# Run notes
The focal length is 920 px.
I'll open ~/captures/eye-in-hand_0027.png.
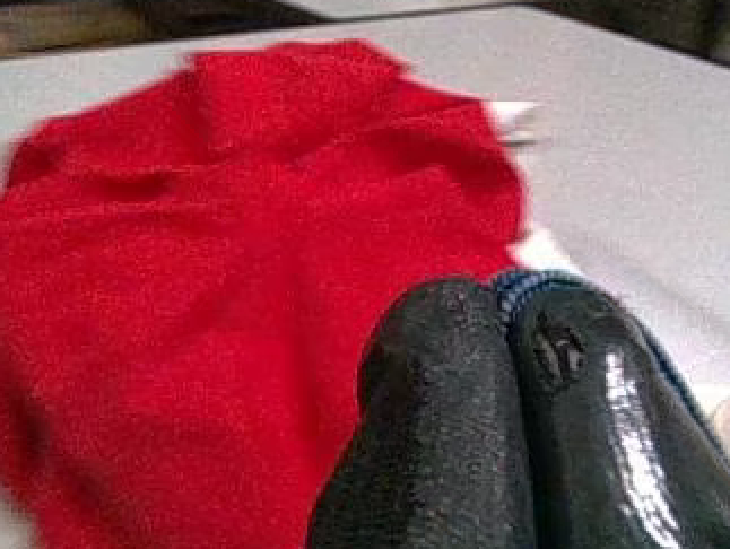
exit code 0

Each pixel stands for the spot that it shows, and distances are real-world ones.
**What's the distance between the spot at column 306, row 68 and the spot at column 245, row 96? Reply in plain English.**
The distance is about 3.4cm.

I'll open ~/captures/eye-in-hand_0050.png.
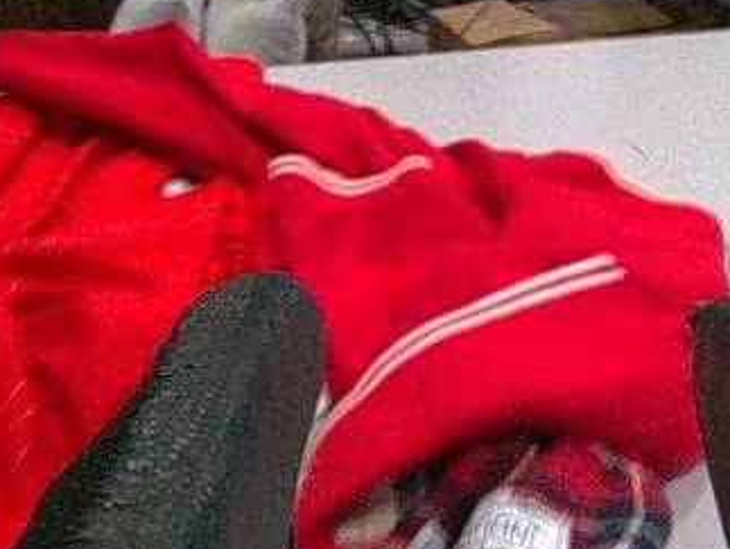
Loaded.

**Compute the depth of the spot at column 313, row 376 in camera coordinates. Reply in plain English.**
The depth is 10.0cm.

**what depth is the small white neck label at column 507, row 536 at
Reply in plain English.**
The camera is 21.9cm from the small white neck label at column 507, row 536.

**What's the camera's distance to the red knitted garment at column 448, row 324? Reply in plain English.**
About 27.4cm from the camera.

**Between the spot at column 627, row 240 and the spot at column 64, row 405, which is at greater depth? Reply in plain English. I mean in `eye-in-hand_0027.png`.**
Looks like the spot at column 627, row 240.

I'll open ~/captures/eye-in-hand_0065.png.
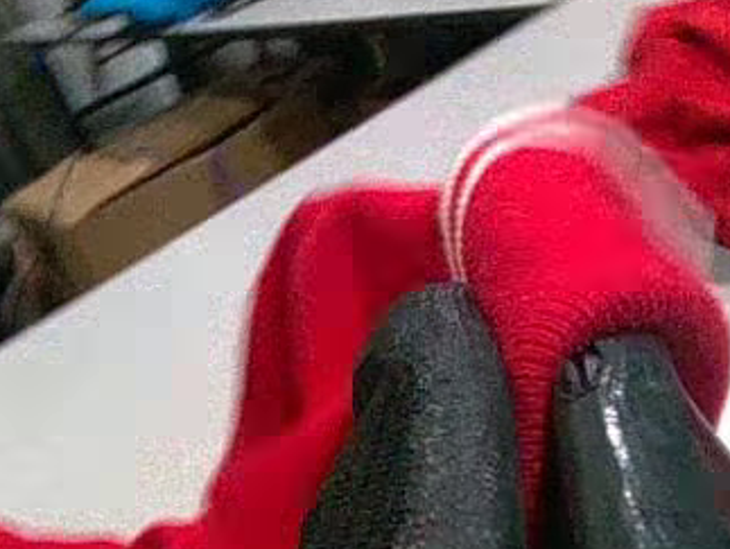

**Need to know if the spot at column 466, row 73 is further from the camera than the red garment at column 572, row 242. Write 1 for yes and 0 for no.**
1

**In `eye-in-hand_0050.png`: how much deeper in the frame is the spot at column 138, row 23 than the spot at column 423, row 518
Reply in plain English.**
Around 110.2cm, I think.

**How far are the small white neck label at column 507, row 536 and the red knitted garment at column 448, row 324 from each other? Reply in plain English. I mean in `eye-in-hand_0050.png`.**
~7.3cm

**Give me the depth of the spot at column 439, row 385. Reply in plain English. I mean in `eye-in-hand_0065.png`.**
Roughly 7.0cm from the viewpoint.

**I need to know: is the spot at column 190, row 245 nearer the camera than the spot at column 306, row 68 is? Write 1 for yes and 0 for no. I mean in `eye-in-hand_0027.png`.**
1

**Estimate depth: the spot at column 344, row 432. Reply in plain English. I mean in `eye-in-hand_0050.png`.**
Looks like 24.7cm.

